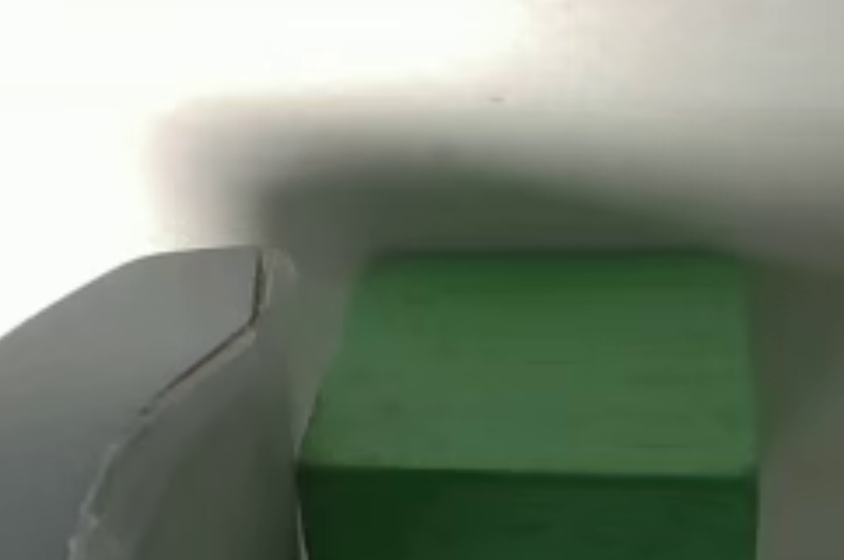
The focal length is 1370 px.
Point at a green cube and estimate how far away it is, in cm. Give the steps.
Pixel: (523, 474)
Edges: (306, 519), (754, 519)
Apparent span = 754 − 306 = 448 px
Actual span ≈ 3.8 cm
Distance = focal length × actual span / apparent span = 1370 × 3.8 / 448 = 11.6 cm
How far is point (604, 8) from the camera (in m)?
0.133
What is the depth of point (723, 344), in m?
0.129
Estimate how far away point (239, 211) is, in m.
0.155
